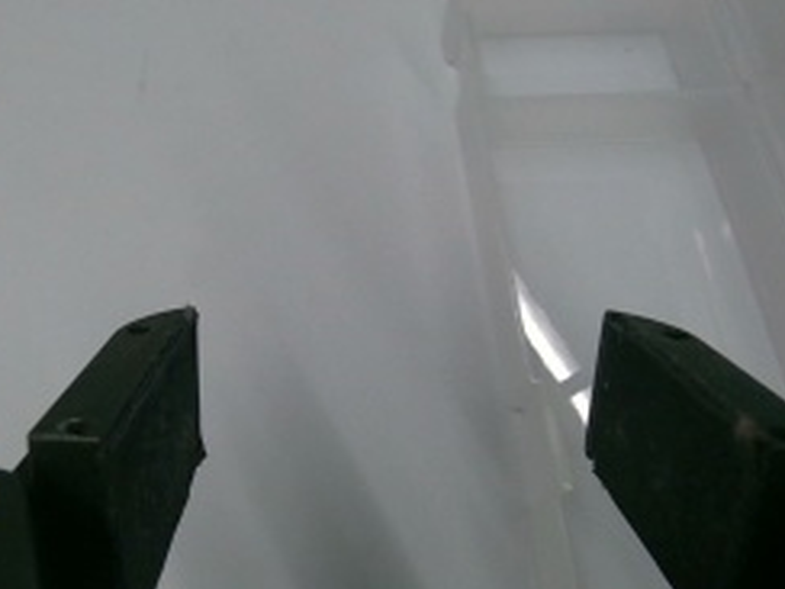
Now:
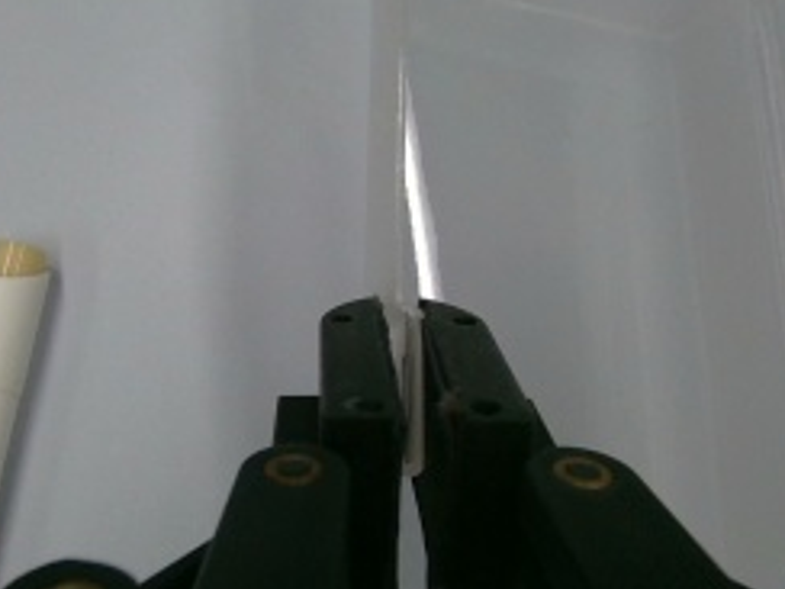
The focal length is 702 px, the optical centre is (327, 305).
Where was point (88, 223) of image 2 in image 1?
out of view
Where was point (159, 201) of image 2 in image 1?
out of view
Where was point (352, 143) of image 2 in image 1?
[58, 16]
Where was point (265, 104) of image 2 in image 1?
out of view
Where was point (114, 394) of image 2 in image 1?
out of view
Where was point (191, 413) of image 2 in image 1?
out of view
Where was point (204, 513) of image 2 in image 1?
[4, 280]
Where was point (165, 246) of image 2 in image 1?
out of view
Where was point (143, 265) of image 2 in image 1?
out of view
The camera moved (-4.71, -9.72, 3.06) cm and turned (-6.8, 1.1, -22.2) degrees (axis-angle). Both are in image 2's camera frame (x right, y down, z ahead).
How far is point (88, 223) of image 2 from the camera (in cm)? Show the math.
Same point in image 1: out of view, so can't triangulate
Depth by eye: about 14.8 cm
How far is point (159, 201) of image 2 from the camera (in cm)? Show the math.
Same point in image 1: out of view, so can't triangulate
Depth by eye: about 15.2 cm
